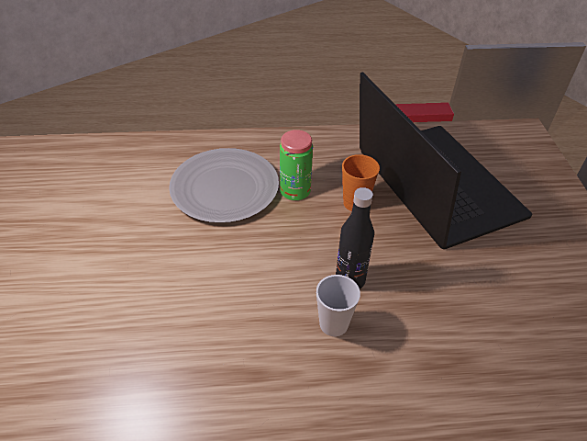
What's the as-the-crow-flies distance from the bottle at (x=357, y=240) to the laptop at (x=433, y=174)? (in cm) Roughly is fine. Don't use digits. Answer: Twenty-two centimetres.
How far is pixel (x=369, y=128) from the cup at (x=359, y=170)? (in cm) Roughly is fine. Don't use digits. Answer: Twelve centimetres.
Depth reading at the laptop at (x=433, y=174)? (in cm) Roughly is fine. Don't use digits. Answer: One hundred centimetres.
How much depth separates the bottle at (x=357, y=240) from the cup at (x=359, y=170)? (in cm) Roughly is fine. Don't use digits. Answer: Twenty-four centimetres.
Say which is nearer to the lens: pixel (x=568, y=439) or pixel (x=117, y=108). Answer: Pixel (x=568, y=439).
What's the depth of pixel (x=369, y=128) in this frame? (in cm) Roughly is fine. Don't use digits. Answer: One hundred twenty centimetres.
